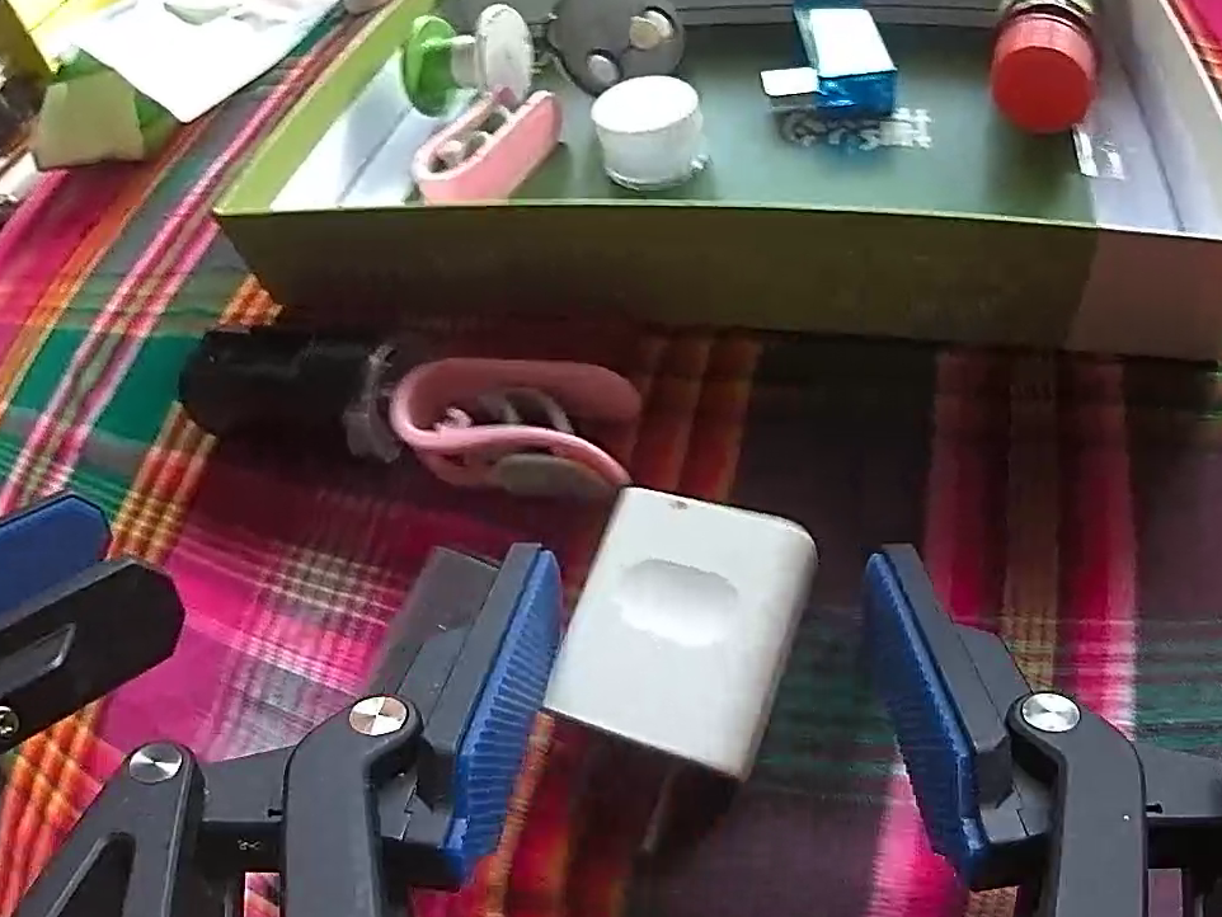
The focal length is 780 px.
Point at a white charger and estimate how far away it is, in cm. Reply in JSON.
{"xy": [692, 640], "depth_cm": 11.0}
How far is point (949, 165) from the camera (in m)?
0.188
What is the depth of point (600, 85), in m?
0.213
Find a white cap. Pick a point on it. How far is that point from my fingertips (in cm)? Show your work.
Where the fingertips would meet: at (711, 583), depth ≈ 12.9 cm
White cap: at (648, 132), depth ≈ 18.4 cm
Forward = object depth − fingertip depth = 18.4 − 12.9 = 5.5 cm
Right of the fingertips ≈ -1.5 cm
Down from the fingertips ≈ -9.4 cm
Straight-line distance = √(forward² + right² + down²) = √(5.5² + (-1.5)² + (-9.4)²) = 11.0 cm
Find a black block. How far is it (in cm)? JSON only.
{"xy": [280, 386], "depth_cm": 15.2}
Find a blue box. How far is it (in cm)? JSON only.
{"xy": [845, 56], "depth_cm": 19.8}
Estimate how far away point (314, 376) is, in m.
0.151
